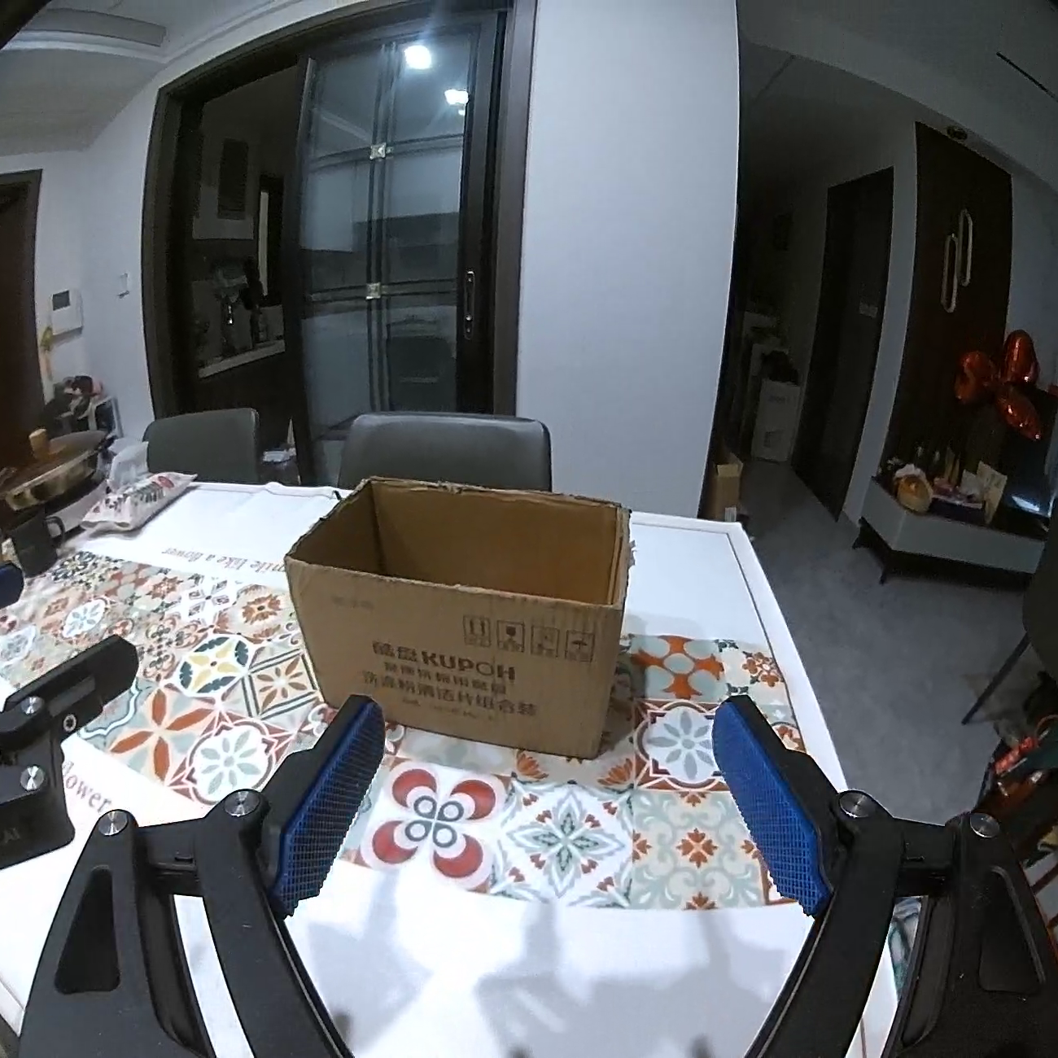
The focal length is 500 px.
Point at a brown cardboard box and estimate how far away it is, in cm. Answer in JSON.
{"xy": [466, 608], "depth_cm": 30.1}
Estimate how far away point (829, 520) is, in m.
2.579
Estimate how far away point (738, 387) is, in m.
3.414
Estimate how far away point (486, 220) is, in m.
1.253
